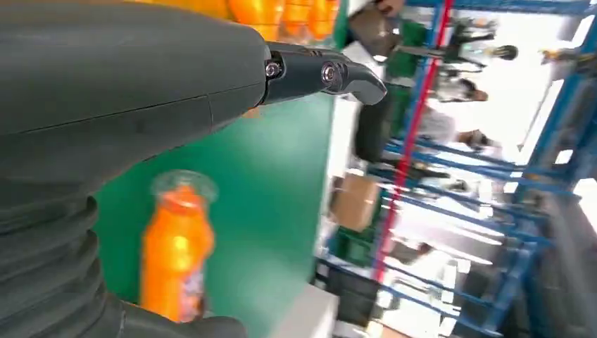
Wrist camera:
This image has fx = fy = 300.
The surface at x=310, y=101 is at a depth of 31.1 inches.
